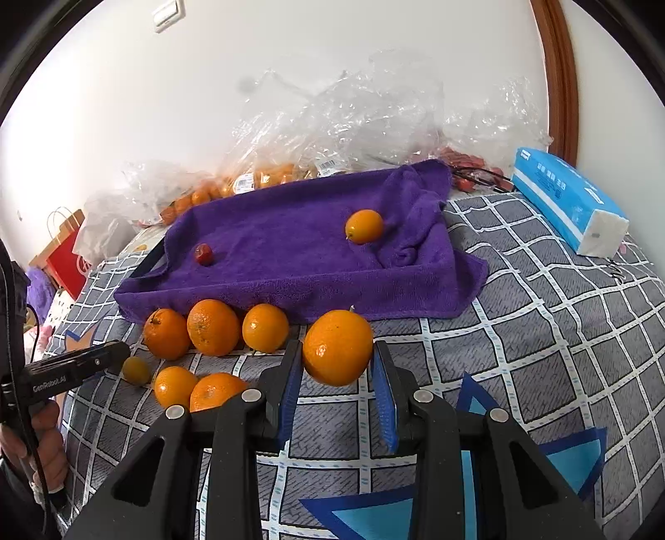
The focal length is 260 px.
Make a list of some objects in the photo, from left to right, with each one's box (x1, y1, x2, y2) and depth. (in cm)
- purple towel: [115, 160, 488, 323], 26.1 cm
- small red fruit: [194, 243, 213, 266], 25.5 cm
- clear plastic bag: [219, 50, 443, 195], 28.2 cm
- clear plastic bag: [441, 78, 552, 176], 31.6 cm
- small red fruit: [455, 178, 475, 193], 30.3 cm

